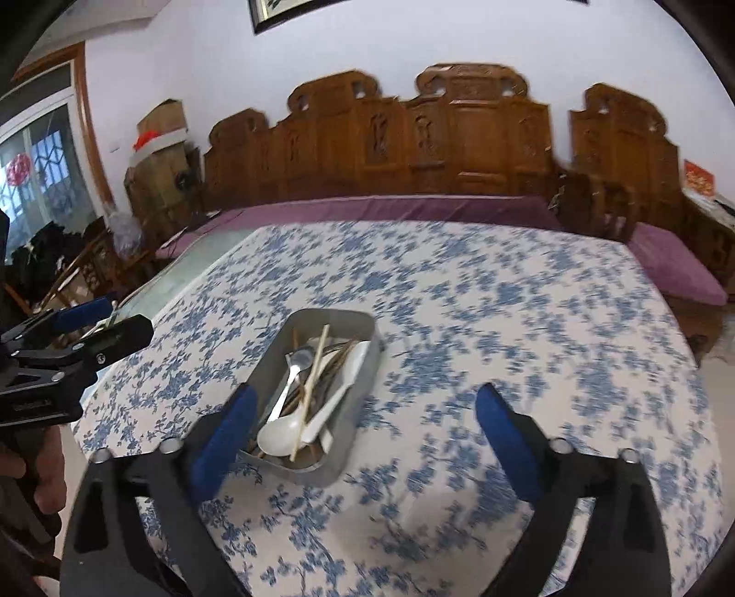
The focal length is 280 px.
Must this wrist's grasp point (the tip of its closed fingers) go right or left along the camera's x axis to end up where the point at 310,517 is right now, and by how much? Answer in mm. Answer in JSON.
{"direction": "left", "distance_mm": 54}

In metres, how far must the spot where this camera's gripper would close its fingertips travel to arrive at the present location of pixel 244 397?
0.056

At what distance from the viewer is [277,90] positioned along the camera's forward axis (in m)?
1.202

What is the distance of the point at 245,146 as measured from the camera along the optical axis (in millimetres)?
1433

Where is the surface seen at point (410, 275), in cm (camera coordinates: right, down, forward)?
(7.9, -6.1, 49.9)

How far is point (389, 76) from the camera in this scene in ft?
3.325

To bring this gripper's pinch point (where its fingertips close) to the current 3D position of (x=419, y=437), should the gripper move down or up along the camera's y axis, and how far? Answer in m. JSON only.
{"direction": "down", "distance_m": 0.096}

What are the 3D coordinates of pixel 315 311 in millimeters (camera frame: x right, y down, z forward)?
(-67, 2, 376)

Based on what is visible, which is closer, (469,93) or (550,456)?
(550,456)

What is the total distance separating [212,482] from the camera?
7.2 centimetres

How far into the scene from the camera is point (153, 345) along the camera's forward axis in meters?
0.463

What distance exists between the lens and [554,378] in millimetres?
284

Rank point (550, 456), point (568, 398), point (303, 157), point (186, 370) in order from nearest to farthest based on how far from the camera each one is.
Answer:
point (550, 456)
point (568, 398)
point (186, 370)
point (303, 157)

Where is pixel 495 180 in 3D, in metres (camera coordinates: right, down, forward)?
(0.576, -0.573, 1.067)

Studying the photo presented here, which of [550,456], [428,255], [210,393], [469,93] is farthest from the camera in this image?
[469,93]

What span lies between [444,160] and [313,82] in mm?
817

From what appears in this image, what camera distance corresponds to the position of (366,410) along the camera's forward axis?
0.304 metres

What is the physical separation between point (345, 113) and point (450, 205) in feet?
2.397

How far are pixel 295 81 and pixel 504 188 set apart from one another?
123.6 centimetres

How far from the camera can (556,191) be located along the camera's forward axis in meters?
0.904

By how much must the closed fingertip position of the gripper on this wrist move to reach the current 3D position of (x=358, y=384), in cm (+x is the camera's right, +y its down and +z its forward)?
(-0.9, 4.1, 15.7)

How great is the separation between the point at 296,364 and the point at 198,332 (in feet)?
0.874

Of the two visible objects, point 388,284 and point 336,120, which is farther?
point 336,120

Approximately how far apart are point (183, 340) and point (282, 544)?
41.3 cm

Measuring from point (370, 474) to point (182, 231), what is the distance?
180.3cm

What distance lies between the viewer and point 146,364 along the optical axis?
0.413m

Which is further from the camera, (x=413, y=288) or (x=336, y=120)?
(x=336, y=120)
